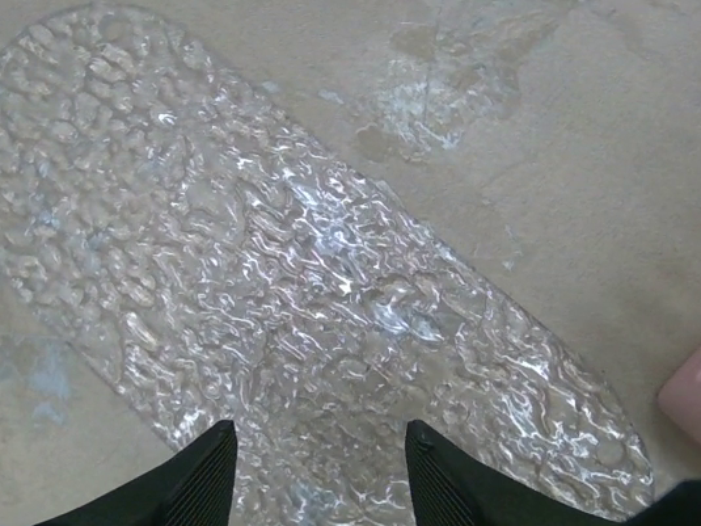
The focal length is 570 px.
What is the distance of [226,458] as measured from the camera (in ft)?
0.403

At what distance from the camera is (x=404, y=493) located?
189mm

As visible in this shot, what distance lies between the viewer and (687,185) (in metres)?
0.184

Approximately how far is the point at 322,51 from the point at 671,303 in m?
0.143

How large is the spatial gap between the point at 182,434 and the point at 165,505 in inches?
5.05

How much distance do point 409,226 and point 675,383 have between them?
0.094 m

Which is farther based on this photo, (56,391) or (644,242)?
(56,391)

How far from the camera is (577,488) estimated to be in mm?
182

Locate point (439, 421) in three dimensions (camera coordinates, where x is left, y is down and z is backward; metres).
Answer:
(-0.030, 0.053, -0.189)

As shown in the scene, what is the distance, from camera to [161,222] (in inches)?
8.20

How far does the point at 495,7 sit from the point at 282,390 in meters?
0.150

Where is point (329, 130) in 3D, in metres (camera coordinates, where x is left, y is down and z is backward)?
(0.008, -0.046, -0.202)

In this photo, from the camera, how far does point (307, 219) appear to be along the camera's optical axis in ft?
0.658

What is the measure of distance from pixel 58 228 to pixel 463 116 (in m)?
0.156

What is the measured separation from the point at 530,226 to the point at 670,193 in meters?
0.044

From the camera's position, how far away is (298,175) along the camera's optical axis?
0.202 m

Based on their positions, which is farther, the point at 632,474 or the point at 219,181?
the point at 219,181

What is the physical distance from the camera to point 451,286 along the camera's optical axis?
19.2cm

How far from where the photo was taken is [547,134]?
191 millimetres

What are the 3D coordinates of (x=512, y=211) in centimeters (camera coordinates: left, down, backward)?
(-5.3, -1.7, -19.1)
